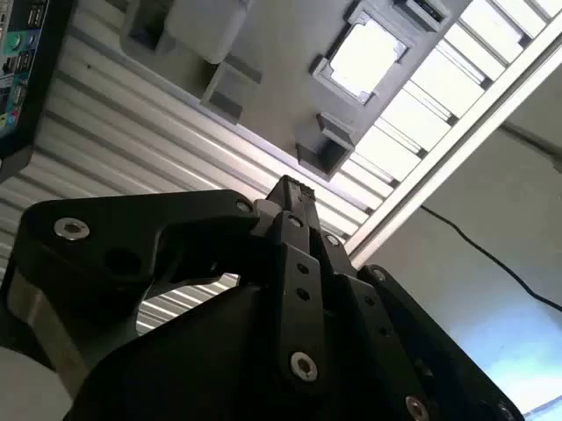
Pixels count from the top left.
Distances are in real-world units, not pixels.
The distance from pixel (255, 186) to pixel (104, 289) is 29.6 cm.
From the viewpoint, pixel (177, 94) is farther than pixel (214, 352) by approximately 24.0 cm.
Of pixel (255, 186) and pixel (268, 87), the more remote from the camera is pixel (255, 186).
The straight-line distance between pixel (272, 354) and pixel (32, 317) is 4.9 cm.
